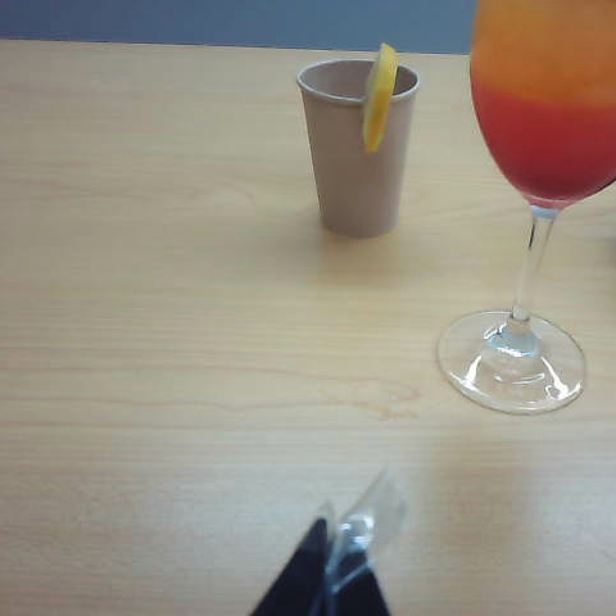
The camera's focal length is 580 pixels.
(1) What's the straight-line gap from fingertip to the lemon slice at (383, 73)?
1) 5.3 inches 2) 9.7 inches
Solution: 2
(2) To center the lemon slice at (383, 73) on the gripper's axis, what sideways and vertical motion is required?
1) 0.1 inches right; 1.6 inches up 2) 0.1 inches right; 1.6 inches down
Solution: 1
